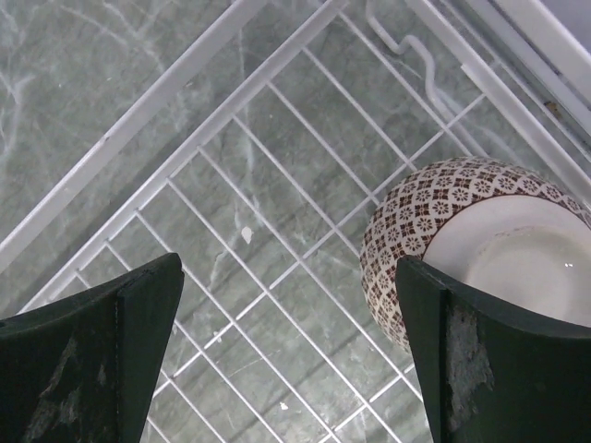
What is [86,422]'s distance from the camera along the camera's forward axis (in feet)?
0.274

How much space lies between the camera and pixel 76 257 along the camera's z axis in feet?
0.855

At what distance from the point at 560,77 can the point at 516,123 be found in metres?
0.038

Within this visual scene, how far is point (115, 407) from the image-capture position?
0.317 feet

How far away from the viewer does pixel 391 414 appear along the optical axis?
0.809ft

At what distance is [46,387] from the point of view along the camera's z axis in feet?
0.231

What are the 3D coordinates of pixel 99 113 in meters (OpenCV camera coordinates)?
(-0.144, -0.075, 0.254)

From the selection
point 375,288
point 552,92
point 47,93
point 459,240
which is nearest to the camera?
point 459,240

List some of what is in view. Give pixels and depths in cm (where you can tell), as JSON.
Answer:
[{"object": "white wire dish rack", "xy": [208, 126]}, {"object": "round brown-patterned ceramic bowl", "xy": [406, 232], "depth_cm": 15.8}]

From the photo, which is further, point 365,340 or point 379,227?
point 365,340

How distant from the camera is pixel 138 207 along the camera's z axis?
0.836 feet

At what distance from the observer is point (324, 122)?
241 mm

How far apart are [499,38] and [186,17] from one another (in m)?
0.206

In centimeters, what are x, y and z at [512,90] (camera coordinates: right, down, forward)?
(13.4, -8.2, 22.9)

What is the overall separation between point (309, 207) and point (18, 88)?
227 millimetres

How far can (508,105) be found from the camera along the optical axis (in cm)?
22.8

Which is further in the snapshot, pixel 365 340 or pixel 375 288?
pixel 365 340

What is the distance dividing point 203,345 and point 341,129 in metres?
0.177
